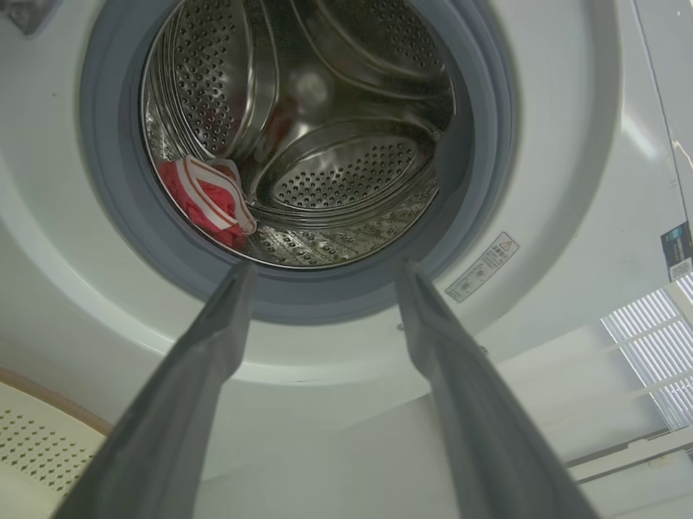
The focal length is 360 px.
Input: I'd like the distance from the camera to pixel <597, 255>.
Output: Roughly 32.7 centimetres
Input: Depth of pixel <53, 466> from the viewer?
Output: Roughly 39.5 centimetres
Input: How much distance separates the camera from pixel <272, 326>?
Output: Roughly 39.6 centimetres
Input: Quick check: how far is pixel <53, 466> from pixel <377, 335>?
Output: Roughly 41.1 centimetres
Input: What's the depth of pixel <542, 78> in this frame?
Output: Roughly 25.7 centimetres
